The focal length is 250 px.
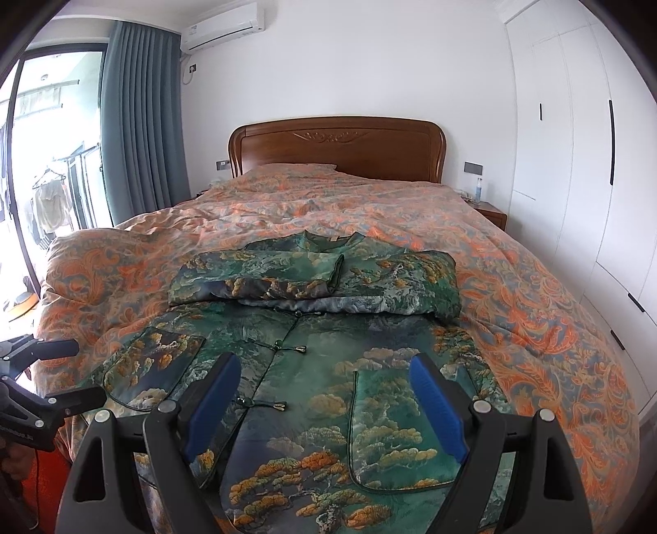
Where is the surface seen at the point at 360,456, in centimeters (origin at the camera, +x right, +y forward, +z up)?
(3.4, 18.3, -15.3)

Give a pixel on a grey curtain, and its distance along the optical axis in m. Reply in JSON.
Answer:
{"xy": [139, 123], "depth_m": 1.292}

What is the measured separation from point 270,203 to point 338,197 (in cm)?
34.5

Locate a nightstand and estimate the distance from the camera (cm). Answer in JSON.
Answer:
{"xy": [490, 214], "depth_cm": 147.7}

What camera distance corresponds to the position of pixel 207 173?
206.5cm

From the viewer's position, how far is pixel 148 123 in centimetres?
139.9

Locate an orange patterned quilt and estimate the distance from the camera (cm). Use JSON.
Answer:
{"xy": [533, 295], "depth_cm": 39.0}

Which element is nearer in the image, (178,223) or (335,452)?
(335,452)

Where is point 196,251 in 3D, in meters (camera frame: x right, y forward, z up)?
(-0.359, 0.638, 0.094)

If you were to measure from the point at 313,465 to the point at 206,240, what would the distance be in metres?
0.70

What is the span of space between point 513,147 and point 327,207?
1966 mm

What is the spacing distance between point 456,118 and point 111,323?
2411mm

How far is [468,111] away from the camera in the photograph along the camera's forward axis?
1.44 m

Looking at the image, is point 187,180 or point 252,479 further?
point 187,180

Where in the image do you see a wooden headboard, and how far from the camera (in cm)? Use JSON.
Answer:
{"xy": [337, 144], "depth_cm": 172.7}

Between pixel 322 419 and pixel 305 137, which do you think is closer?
pixel 322 419

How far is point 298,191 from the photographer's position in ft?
4.49

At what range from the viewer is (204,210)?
1.12 meters

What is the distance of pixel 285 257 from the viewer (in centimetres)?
48.5

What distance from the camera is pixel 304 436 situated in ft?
0.66

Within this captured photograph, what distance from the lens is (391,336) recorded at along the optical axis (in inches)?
12.63
